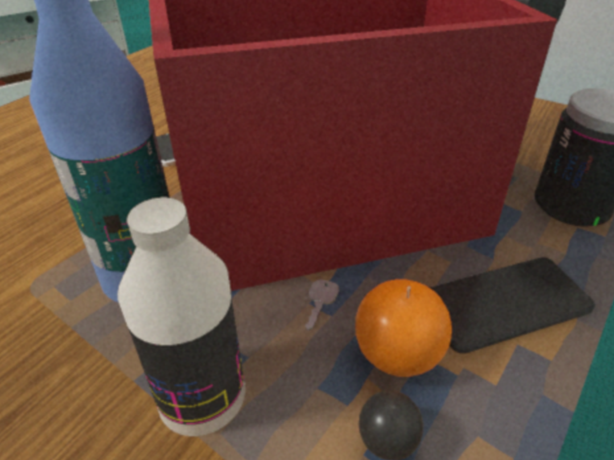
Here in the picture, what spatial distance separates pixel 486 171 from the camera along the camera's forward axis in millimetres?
446

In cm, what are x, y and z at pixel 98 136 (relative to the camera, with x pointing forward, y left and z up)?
(33.8, 14.2, 6.4)

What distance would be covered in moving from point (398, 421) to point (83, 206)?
0.271 meters

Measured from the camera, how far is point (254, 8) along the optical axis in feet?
1.580

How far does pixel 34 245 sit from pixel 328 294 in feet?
0.988

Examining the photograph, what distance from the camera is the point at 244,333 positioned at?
419 mm

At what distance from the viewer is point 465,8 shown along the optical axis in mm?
457

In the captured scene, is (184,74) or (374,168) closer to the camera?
(184,74)

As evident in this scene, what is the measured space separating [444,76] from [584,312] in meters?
0.238

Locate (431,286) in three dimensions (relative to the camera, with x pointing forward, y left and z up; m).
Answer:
(0.456, -0.115, -0.052)

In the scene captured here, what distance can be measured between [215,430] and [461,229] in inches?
11.47

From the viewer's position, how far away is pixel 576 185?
0.485m

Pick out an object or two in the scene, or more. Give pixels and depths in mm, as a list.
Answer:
- jar (593, 155): 459 mm
- bottle (86, 97): 323 mm
- key (321, 298): 443 mm

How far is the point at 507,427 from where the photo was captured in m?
0.352

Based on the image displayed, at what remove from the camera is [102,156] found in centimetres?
34.8

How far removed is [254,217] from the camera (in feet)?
1.339
